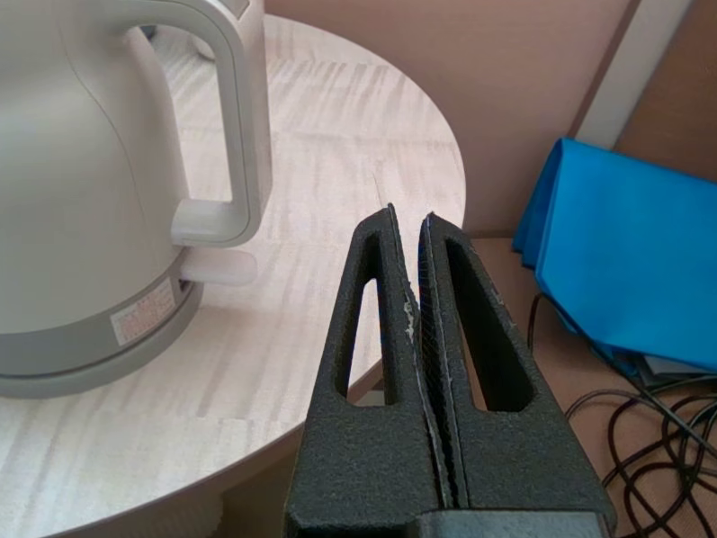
How far into the scene is the surface at (637, 508), counting from the camera? Measure in inches. Answer in JSON.

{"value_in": 21.9}

Let me check the distance from the surface at (27, 455) to the surface at (242, 472). Measure in inches. Answer in JSON.

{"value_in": 3.9}

From this vantage point, how far off is the surface at (27, 455)? Measure in inches. Answer in JSON.

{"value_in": 10.6}

Give the depth of the surface at (215, 410) relative to the camera. Measure in inches. Answer in JSON.

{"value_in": 11.3}

So which is further, the surface at (242, 472) or the surface at (340, 166)? Answer in JSON.

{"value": "surface at (340, 166)"}

Which is at less depth: the surface at (53, 123) or the surface at (180, 248)? Answer in JSON.

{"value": "surface at (53, 123)"}

